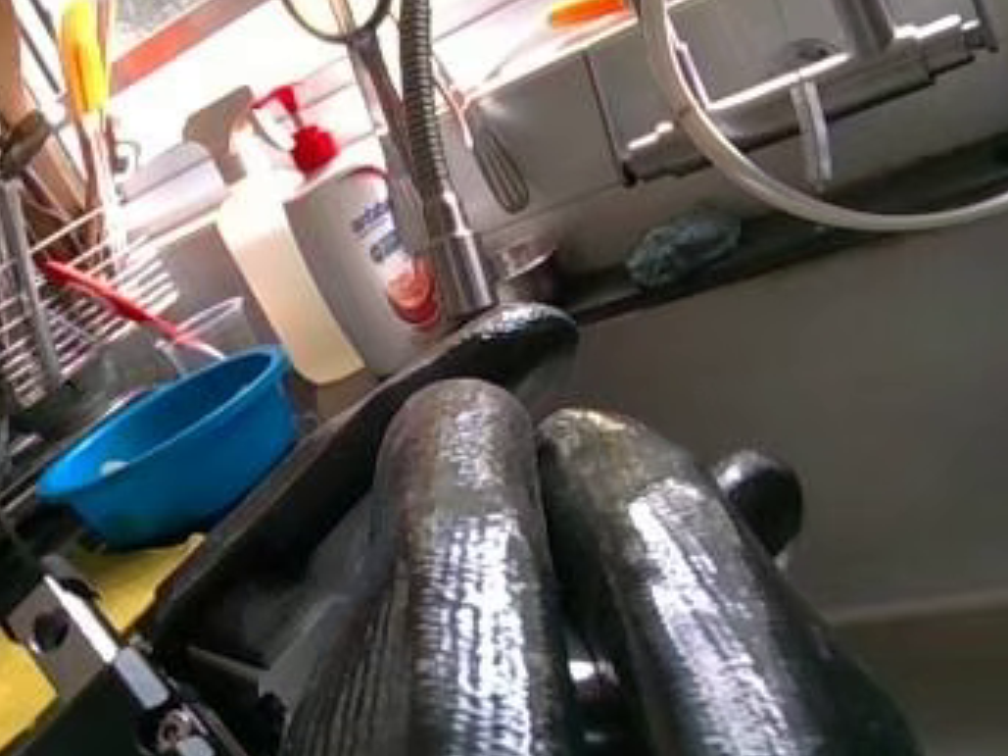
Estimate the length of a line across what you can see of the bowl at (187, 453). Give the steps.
True span ≈ 13.3 cm
Edges: (85, 522), (283, 390)
Span in the image = √((283 - 85)² + (522 - 390)²) = 238 px
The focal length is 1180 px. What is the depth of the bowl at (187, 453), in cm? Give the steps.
Distance = focal length · true span / span in the image = 1180 · 13.3 / 238 = 65.9 cm
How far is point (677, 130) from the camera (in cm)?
60.5
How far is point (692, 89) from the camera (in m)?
0.594
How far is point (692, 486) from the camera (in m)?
0.080
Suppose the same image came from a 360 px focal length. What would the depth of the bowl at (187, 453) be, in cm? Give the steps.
Distance = focal length · true span / span in the image = 360 · 13.3 / 238 = 20.1 cm
